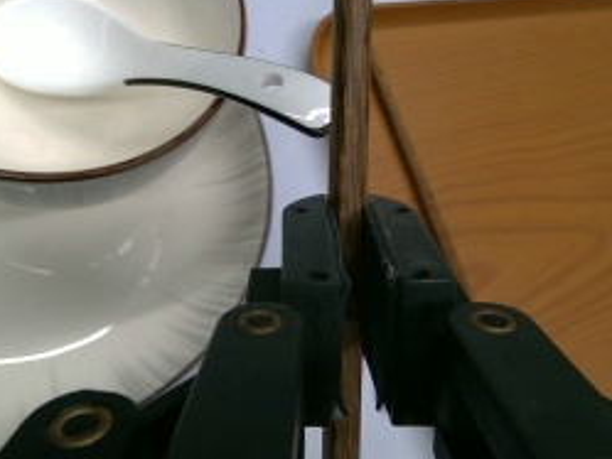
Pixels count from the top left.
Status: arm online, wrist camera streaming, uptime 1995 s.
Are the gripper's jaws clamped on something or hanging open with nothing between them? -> Clamped on something
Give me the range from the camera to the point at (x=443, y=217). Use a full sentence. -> Measured from the camera, the point at (x=443, y=217) is 25.2 cm away.
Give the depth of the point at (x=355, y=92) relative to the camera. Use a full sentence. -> Along the camera's viewing axis, the point at (x=355, y=92) is 9.0 cm out.
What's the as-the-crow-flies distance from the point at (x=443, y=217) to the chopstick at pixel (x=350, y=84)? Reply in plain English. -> Straight-line distance, the point at (x=443, y=217) to the chopstick at pixel (x=350, y=84): 17.2 cm.
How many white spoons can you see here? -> There is one white spoon.
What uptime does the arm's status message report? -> 1995 s
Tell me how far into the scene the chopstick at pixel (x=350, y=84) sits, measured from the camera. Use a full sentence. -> The chopstick at pixel (x=350, y=84) appears at a camera distance of 9.0 cm.
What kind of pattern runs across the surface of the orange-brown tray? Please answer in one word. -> Woodgrain
